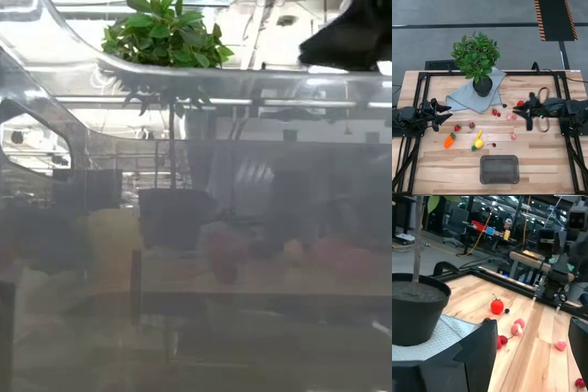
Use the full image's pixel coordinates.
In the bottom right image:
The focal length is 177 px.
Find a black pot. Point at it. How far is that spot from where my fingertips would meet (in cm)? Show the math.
Where the fingertips would meet: pixel (532, 326), depth ≈ 11.0 cm
Black pot: pixel (408, 307), depth ≈ 26.3 cm
Forward = object depth - fingertip depth = 26.3 - 11.0 = 15.3 cm
Right of the fingertips ≈ -17.1 cm
Down from the fingertips ≈ -0.2 cm
Distance = √(forward² + right² + down²) = √(15.3² + (-17.1)² + (-0.2)²) = 22.9 cm
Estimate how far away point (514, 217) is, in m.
4.154
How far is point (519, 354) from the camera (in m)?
0.392
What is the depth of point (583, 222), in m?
0.422
